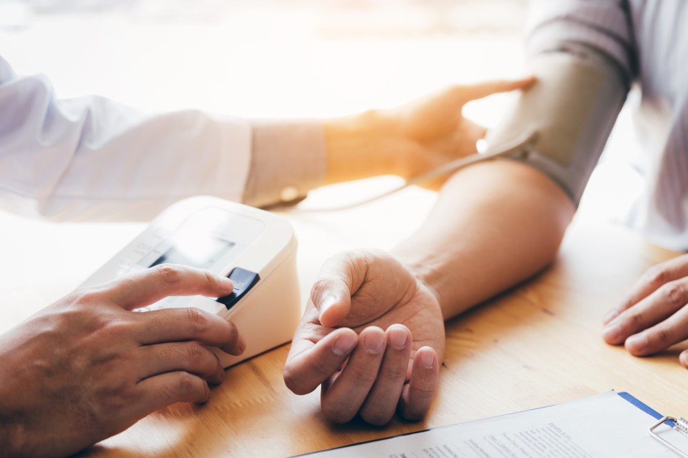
(1) distance from camera to the white blood pressure monitor casing at (228, 256), in cm?
Solution: 64.6 cm
(2) From the camera's point of view, is the beige blood pressure cuff at (566, 115) more than 200 cm away?
Solution: no
(3) The spot at (265, 242) and the spot at (625, 48): which one is nearer to the camera?
Solution: the spot at (265, 242)
(4) What's the distance from my viewpoint to the spot at (491, 193), in cm?
Solution: 77.9 cm
(5) What's the z-distance of the spot at (364, 369) from the camera, in cm?
Solution: 55.2 cm
